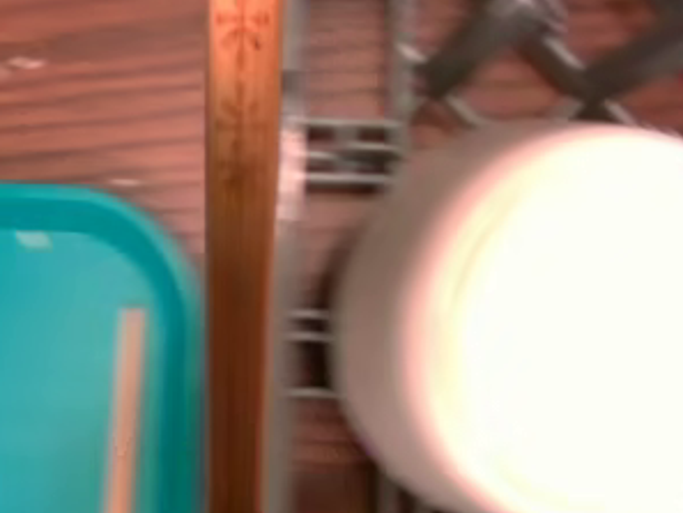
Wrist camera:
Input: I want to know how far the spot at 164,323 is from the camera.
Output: It's roughly 0.258 m from the lens.
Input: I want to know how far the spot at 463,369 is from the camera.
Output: It's roughly 0.178 m from the lens.
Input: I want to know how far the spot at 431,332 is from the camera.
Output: It's roughly 0.179 m from the lens.
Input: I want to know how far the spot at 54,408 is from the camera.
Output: It's roughly 0.252 m from the lens.
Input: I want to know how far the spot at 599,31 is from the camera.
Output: It's roughly 0.276 m from the lens.
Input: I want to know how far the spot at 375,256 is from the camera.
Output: It's roughly 0.205 m from the lens.
